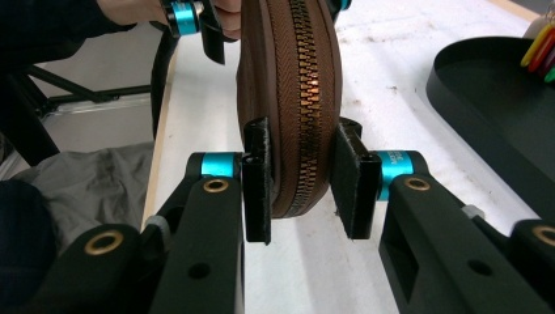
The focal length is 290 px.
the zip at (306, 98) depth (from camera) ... 9 cm
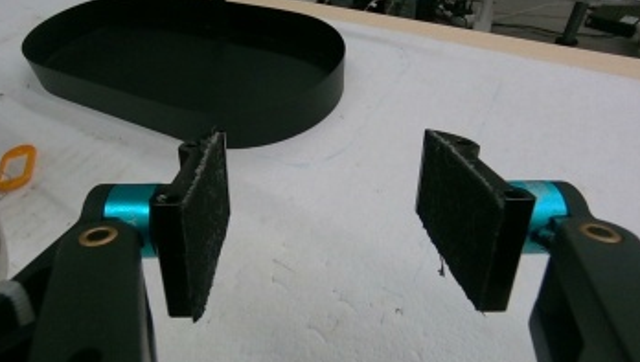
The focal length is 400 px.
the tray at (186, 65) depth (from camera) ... 35 cm
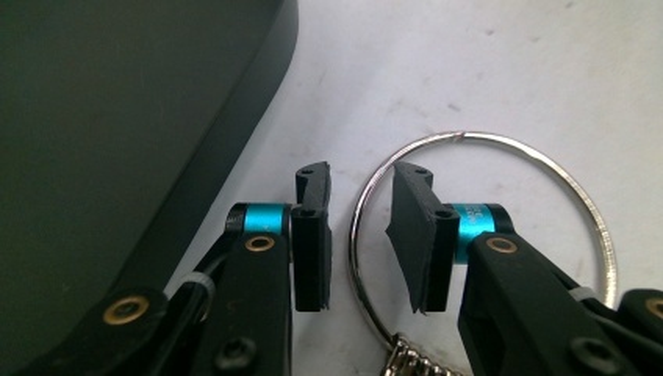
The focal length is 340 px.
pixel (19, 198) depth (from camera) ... 11 cm
